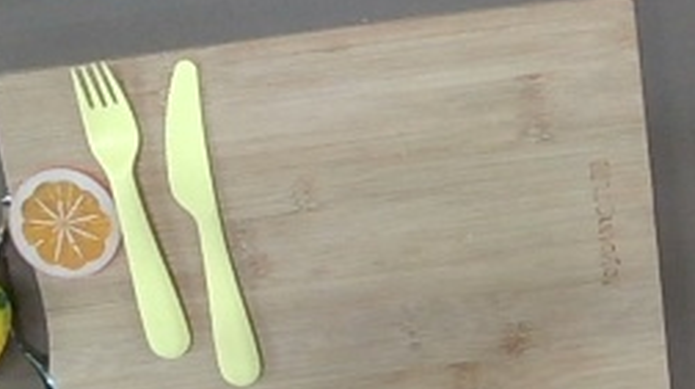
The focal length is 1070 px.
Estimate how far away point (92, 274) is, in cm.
55.6
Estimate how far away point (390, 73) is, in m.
0.543
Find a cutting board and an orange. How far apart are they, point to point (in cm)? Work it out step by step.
Cutting board: pixel (431, 183), depth ~ 55.4 cm
Orange: pixel (64, 227), depth ~ 54.8 cm
Difference in the image plane ~ 19.0 cm
Depth difference = 55.4 - 54.8 = 0.6 cm
Straight-line distance = sqrt(difference in the image plane**2 + depth difference**2) = sqrt(19.0**2 + 0.6**2) = 19.0 cm
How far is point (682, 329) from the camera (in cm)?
58.7
